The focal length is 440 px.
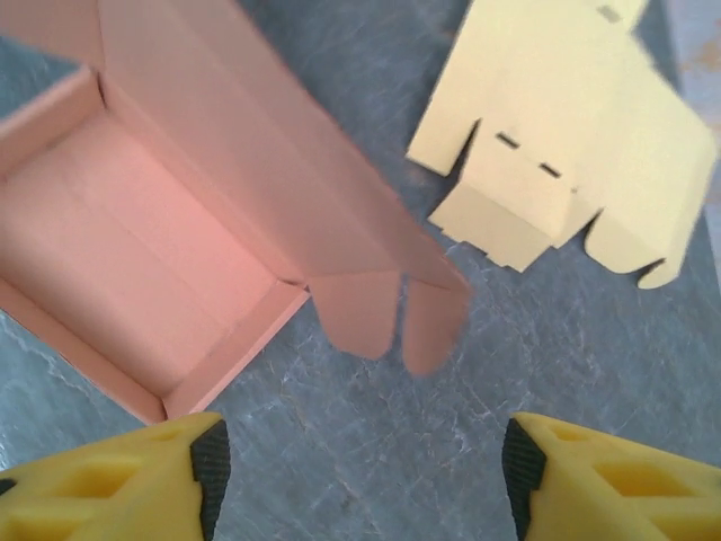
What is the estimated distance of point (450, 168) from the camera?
32.3cm

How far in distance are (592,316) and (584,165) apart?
0.463ft

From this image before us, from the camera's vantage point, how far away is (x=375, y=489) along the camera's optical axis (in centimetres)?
31.5

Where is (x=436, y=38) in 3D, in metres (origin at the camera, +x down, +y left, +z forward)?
(-0.172, -0.054, 0.330)

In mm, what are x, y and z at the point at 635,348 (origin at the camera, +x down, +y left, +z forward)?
(81, -267, 431)

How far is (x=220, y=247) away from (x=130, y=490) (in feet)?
0.714

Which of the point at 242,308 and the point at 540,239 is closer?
the point at 242,308

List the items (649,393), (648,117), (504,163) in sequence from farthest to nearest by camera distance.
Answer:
1. (649,393)
2. (648,117)
3. (504,163)

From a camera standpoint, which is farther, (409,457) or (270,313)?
(409,457)

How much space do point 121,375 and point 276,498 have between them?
0.418ft

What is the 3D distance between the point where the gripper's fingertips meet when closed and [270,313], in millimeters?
169

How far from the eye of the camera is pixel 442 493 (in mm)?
338

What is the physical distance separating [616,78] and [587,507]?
15.72 inches

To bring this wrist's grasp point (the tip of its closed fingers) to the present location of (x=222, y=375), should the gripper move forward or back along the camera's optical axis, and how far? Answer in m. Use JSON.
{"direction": "forward", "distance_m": 0.138}

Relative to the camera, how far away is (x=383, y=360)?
1.037 ft

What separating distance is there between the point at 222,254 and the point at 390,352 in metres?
0.135

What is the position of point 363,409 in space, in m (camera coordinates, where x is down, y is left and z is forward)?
(0.101, 0.001, 0.310)

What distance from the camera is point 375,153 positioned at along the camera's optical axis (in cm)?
31.1

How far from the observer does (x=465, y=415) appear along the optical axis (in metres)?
0.346

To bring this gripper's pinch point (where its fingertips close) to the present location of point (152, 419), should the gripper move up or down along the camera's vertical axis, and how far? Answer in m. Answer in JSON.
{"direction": "down", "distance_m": 0.043}

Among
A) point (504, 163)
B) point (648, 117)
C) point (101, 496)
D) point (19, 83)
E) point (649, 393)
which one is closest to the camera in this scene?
point (101, 496)

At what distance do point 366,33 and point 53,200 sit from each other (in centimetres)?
22.3

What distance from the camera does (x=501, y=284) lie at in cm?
36.0

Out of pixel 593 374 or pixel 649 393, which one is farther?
pixel 649 393

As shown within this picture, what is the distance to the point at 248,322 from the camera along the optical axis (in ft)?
0.873

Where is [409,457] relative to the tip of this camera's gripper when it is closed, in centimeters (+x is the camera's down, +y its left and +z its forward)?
(10.6, -3.3, 23.2)

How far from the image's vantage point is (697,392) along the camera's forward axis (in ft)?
1.560
